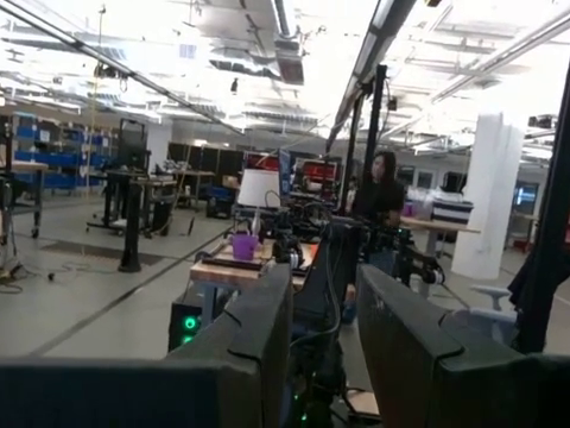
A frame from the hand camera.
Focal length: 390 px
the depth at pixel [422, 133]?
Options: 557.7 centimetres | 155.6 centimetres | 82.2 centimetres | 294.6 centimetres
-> 557.7 centimetres
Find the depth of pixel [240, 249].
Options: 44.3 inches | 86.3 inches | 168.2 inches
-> 86.3 inches
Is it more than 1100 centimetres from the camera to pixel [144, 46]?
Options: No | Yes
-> No
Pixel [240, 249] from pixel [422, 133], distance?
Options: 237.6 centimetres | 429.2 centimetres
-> 429.2 centimetres
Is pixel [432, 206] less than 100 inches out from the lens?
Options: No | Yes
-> No
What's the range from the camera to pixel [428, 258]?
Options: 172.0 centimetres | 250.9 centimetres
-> 172.0 centimetres
